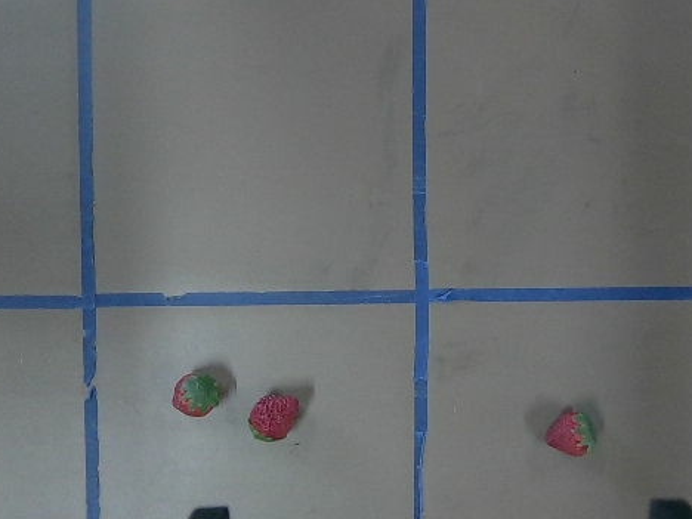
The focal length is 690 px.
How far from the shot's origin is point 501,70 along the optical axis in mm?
499

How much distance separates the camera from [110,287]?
0.51m

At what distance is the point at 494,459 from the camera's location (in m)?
0.51

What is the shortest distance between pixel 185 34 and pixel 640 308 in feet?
1.28

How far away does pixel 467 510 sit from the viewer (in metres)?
0.51

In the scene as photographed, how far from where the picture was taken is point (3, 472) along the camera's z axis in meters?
0.52

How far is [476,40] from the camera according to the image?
1.638 feet

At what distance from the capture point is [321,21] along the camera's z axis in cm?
50.3

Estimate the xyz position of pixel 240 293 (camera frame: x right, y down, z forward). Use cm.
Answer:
(-7.8, 2.5, 51.0)

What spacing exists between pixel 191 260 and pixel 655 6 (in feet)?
1.27

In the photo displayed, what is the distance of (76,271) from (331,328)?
19.2 centimetres

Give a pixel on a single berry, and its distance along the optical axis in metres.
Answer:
(570,431), 0.482 metres

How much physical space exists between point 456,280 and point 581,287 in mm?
94

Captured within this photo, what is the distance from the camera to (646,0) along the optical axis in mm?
494

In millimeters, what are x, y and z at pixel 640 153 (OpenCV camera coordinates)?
(218, -79, 498)
